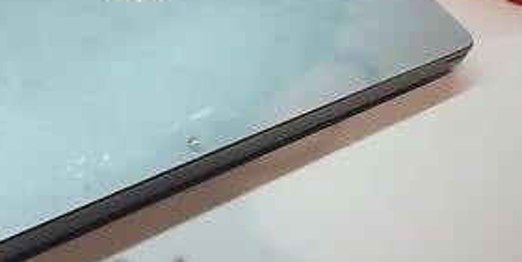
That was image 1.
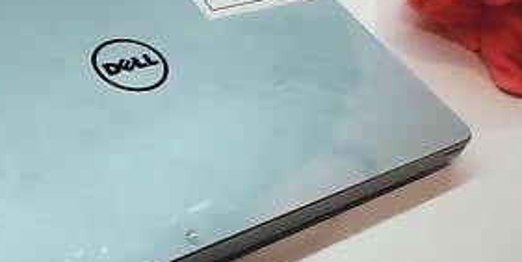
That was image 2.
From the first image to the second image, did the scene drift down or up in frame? Down
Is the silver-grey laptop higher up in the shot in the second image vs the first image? No
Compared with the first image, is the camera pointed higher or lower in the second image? Higher
